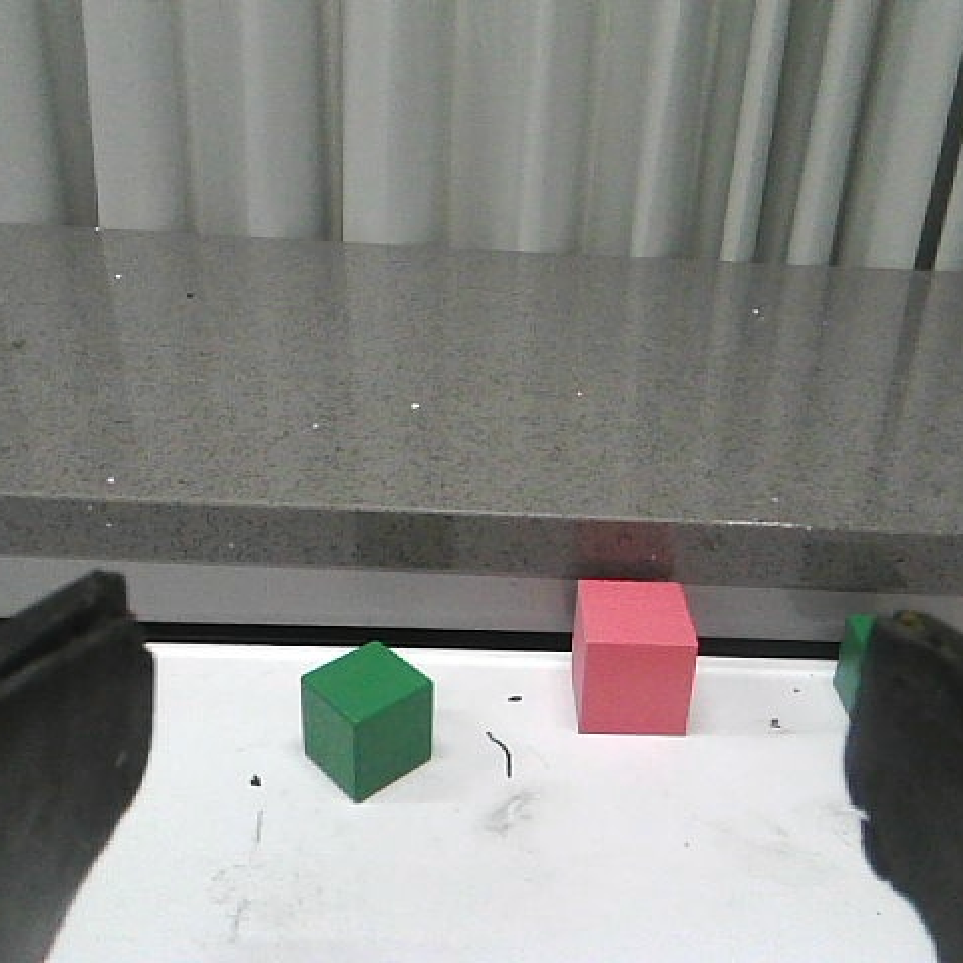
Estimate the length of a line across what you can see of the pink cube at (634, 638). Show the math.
Actual size ≈ 8.1 cm
Edge pixels: (634, 582), (634, 733)
Apparent size = 733 − 582 = 151 px
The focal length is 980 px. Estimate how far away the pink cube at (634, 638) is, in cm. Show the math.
Distance from the camera = focal length × actual size ÷ apparent size = 980 × 8.1 ÷ 151 = 52.6 cm
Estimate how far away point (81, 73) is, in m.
1.070
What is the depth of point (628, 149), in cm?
107.9
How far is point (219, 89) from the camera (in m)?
1.054
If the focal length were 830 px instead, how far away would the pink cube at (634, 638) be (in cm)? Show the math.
Distance from the camera = focal length × actual size ÷ apparent size = 830 × 8.1 ÷ 151 = 44.5 cm
